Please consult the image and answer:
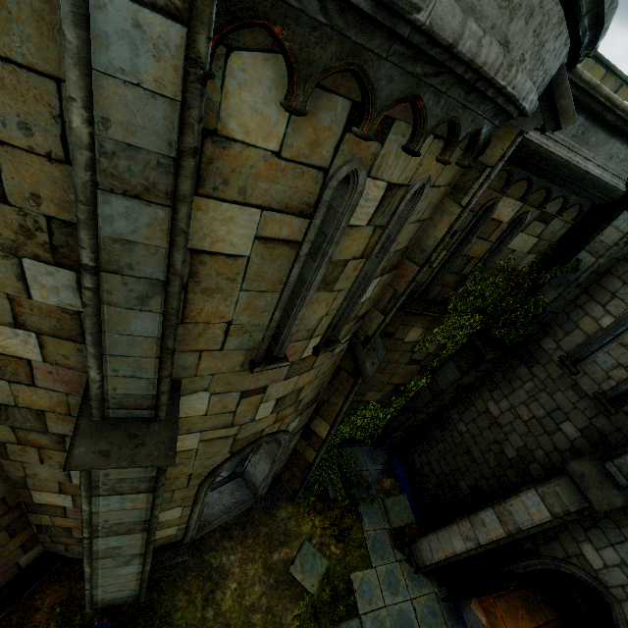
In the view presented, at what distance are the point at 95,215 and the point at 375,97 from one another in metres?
1.93

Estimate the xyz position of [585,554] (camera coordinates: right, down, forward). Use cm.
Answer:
(541, 480, 626)

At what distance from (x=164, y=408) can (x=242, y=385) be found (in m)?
1.04

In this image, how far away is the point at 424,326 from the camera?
817 centimetres

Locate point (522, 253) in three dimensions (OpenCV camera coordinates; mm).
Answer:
(4763, -1378, 7172)

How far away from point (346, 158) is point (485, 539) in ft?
28.9

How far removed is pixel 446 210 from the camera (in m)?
4.16

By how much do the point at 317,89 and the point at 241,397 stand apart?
144 inches

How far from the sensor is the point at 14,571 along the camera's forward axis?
18.9 ft

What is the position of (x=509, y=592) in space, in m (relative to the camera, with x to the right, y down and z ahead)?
(5.66, 8.04, 9.08)

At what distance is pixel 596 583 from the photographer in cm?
600

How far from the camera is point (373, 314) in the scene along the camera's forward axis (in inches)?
210

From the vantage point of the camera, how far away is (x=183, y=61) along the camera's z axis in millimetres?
1491

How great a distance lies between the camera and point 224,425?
15.3 ft

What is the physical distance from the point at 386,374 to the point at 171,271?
25.7 ft

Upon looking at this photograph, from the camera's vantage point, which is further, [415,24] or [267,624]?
[267,624]

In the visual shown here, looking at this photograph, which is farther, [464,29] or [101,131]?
[464,29]

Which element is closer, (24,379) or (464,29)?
(464,29)

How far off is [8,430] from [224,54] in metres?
4.83

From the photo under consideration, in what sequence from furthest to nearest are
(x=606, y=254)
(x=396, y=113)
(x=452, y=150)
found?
(x=606, y=254) > (x=452, y=150) > (x=396, y=113)

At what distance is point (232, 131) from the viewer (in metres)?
2.03

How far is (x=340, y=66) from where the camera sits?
1874mm

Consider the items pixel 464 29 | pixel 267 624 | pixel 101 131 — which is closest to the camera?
pixel 101 131
